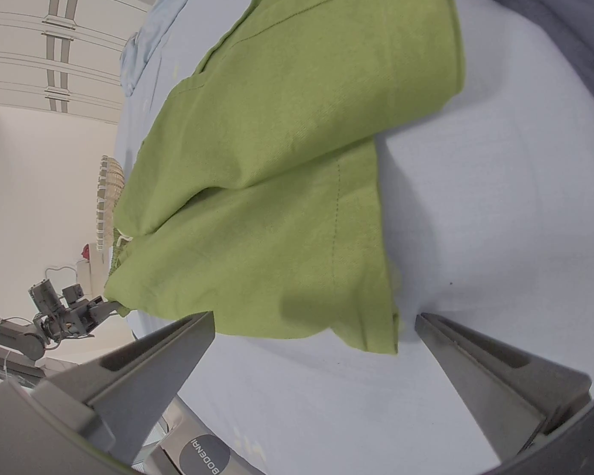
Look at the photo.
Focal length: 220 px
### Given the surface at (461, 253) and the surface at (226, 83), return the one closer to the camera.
the surface at (461, 253)

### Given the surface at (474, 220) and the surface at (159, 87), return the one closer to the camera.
the surface at (474, 220)

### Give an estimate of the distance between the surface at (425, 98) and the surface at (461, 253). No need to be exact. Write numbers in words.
six centimetres

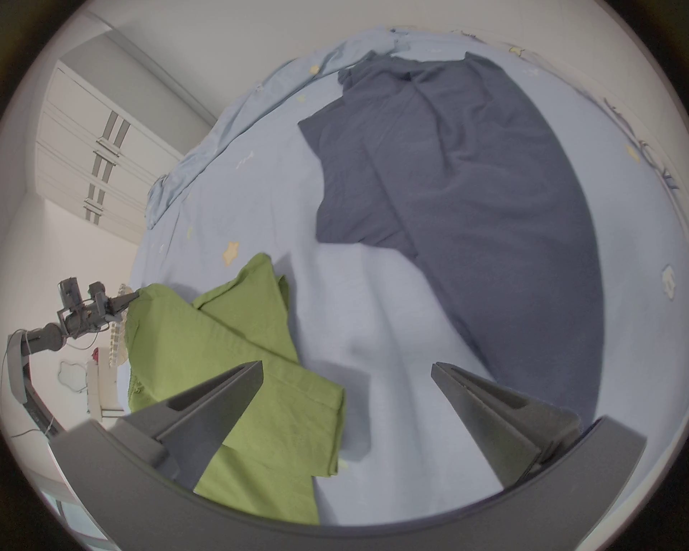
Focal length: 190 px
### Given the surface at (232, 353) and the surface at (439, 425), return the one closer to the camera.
the surface at (439, 425)

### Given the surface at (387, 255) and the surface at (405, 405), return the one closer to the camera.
the surface at (405, 405)

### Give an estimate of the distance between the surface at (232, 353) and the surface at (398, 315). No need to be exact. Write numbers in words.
fifteen centimetres

